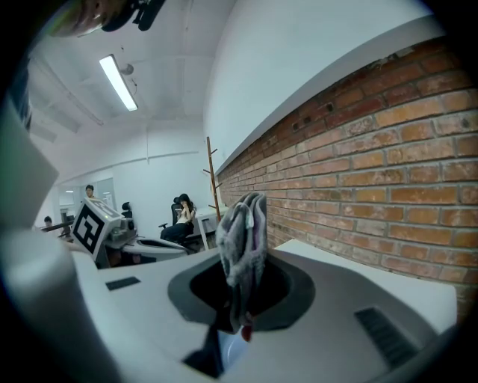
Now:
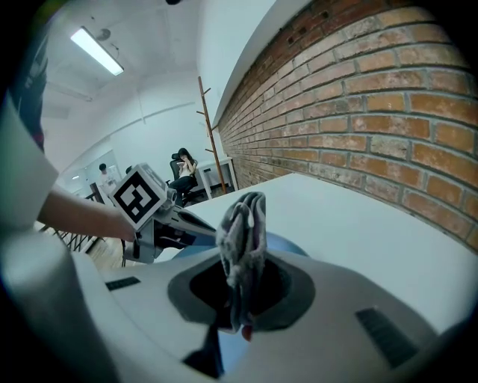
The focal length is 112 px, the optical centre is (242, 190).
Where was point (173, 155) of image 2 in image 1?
[175, 199]
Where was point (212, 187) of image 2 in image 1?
[208, 234]
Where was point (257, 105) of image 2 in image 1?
[259, 173]
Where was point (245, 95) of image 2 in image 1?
[248, 161]
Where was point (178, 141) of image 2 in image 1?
[179, 187]
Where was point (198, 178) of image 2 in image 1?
[195, 226]
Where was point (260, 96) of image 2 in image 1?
[263, 167]
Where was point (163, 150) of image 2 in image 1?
[163, 193]
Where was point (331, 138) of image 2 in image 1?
[326, 217]
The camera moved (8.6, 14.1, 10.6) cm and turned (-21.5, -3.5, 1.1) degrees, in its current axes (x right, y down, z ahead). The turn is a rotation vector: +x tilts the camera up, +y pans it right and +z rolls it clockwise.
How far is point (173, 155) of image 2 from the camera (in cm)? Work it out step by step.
Match in image 1: (175, 199)
Lens distortion: too large to triangulate
Depth by eye: about 215.2 cm
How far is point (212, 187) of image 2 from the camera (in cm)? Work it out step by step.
Match in image 1: (208, 234)
Lens distortion: small
With the camera's turn undone = (208, 234) rotated by (21.5, 3.5, -1.1) degrees = (218, 190)
Parallax in x = 218 - 212 = 6 px, too small to triangulate
Depth by eye: about 278.9 cm
